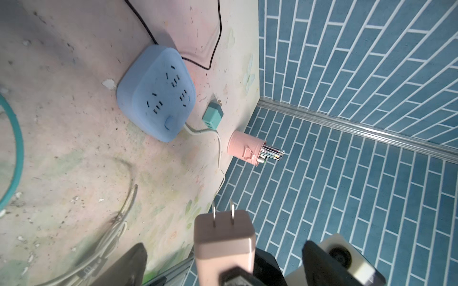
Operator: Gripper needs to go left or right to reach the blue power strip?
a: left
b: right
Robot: a
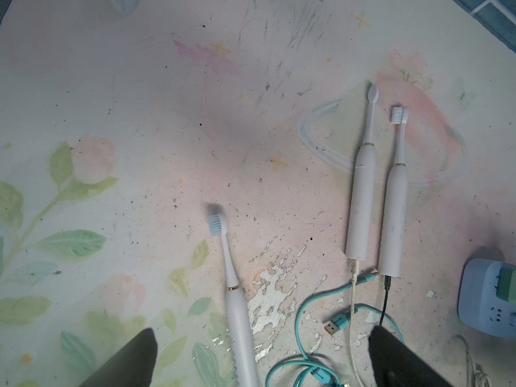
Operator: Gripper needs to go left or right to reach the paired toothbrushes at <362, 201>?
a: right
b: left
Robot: a
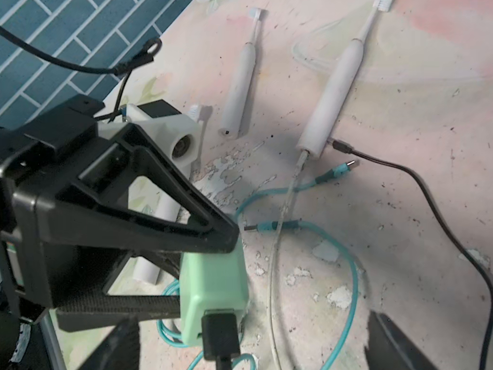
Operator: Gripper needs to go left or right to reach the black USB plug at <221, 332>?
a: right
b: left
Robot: b
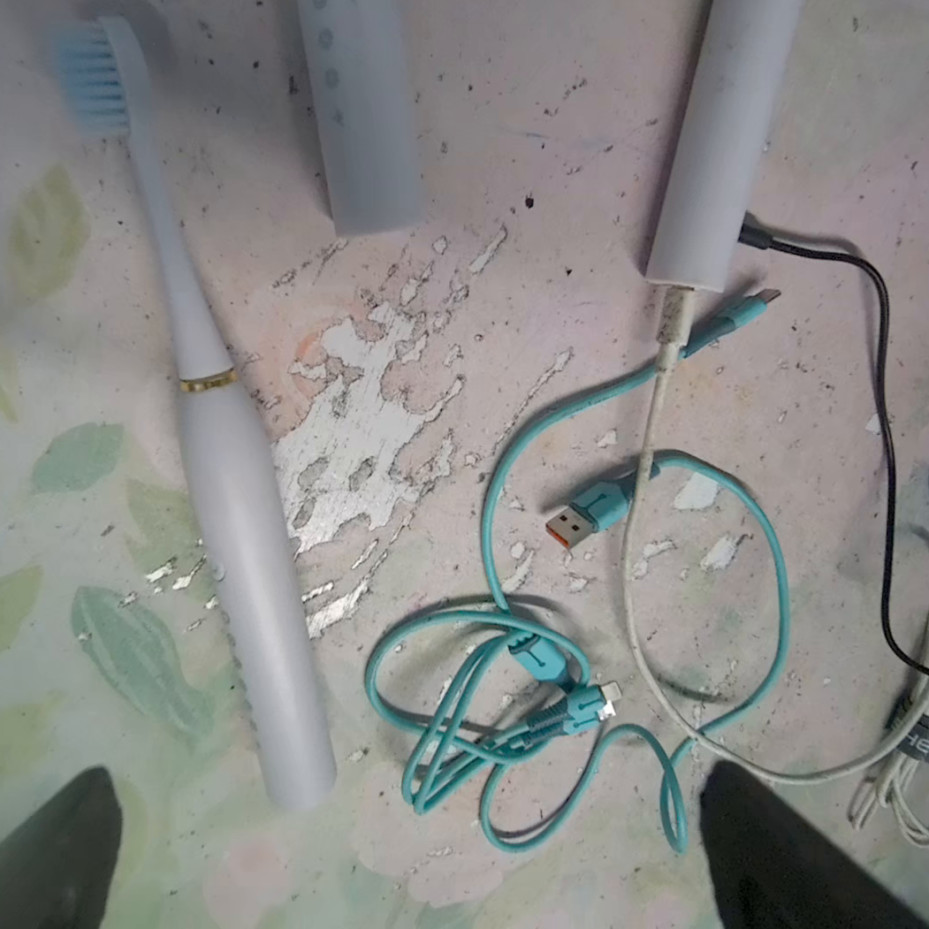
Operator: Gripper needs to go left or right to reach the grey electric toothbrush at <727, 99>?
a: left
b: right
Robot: b
